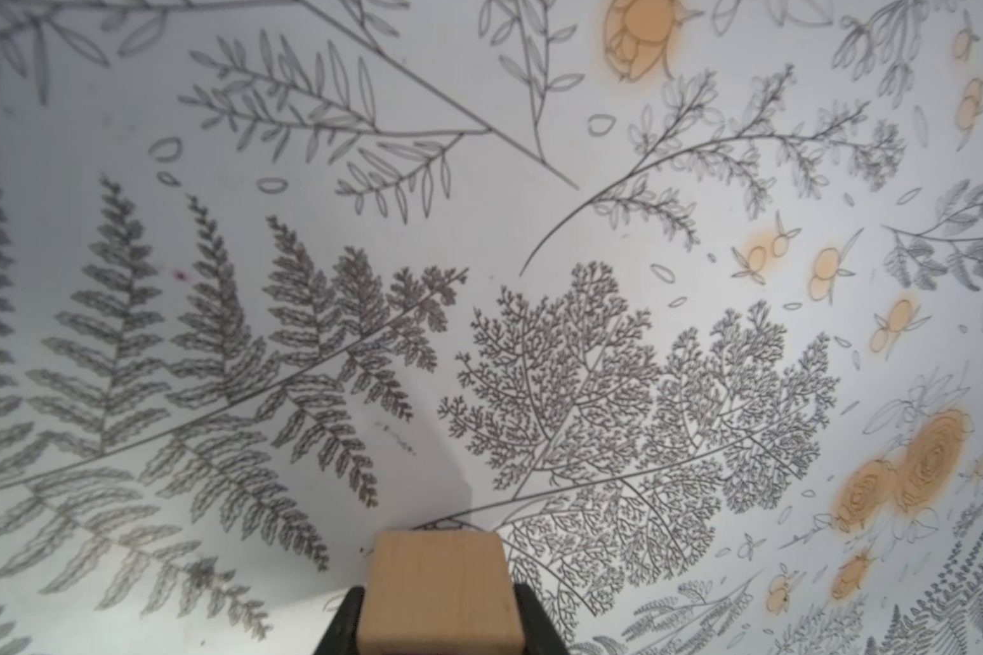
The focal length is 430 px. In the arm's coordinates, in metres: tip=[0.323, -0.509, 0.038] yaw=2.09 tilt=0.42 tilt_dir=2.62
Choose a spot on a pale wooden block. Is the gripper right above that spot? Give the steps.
Pale wooden block: at (436, 574)
Where the gripper would land: (433, 603)
Error right in the picture ≈ -0.002 m
Error up in the picture ≈ 0.013 m
Picture right, in the arm's axes = (cos(yaw), sin(yaw)) = (cos(2.09), sin(2.09)) = (-0.496, 0.868)
Picture up, in the arm's axes = (-sin(yaw), cos(yaw)) = (-0.868, -0.496)
Move = error right × picture right + error up × picture up = -0.002 × (-0.496, 0.868) + 0.013 × (-0.868, -0.496) = (-0.010, -0.008) m
Target = tip + move = (0.323, -0.509) + (-0.010, -0.008) = (0.313, -0.517) m
Distance to move = √((-0.010)² + (-0.008)²) = 0.013 m
Lined up (within 0.02 m)? 0.013 < 0.02, so yes
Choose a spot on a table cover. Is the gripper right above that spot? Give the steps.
Table cover: at (280, 247)
Where the gripper would land: (433, 603)
Error right in the picture ≈ -0.026 m
Error up in the picture ≈ 0.072 m
Picture right, in the arm's axes = (cos(yaw), sin(yaw)) = (cos(2.09), sin(2.09)) = (-0.496, 0.868)
Picture up, in the arm's axes = (-sin(yaw), cos(yaw)) = (-0.868, -0.496)
Move = error right × picture right + error up × picture up = -0.026 × (-0.496, 0.868) + 0.072 × (-0.868, -0.496) = (-0.050, -0.058) m
Target = tip + move = (0.323, -0.509) + (-0.050, -0.058) = (0.273, -0.567) m
Distance to move = √((-0.050)² + (-0.058)²) = 0.077 m
Lined up (within 0.02 m)? 0.077 ≥ 0.02, so no
